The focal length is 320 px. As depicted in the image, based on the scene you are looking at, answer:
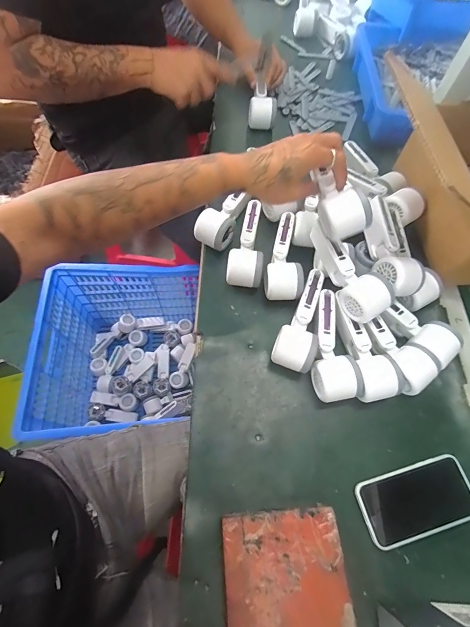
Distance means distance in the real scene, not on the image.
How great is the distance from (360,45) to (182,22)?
0.717m

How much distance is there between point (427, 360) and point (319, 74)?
0.780m

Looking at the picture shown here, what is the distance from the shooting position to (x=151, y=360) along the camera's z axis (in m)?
1.166

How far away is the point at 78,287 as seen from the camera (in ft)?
3.335

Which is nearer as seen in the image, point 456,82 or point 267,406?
point 267,406

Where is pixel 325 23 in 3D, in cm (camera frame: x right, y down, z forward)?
(24.7, -79.6, 88.5)

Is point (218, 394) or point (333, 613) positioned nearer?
point (333, 613)

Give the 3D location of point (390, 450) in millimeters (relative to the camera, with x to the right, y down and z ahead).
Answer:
(213, 187, 443)

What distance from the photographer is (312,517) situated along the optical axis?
370 millimetres

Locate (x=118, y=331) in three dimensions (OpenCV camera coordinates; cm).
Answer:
(-44.2, 7.0, 123.0)

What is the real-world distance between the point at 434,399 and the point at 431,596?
231mm

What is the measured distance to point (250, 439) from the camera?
0.438 m

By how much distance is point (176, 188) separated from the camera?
0.370m

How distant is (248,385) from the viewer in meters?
0.474

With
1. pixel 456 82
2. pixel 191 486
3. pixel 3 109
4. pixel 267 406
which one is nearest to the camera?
pixel 191 486

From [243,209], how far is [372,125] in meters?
0.355

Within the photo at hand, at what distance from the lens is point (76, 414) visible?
1.038 meters

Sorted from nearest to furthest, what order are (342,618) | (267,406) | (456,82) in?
(342,618) → (267,406) → (456,82)

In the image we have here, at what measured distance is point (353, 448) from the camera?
1.448 feet

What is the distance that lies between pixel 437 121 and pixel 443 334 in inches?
12.17

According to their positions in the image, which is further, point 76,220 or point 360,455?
point 360,455

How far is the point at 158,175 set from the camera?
36.1 cm

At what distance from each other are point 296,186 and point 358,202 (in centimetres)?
8.2
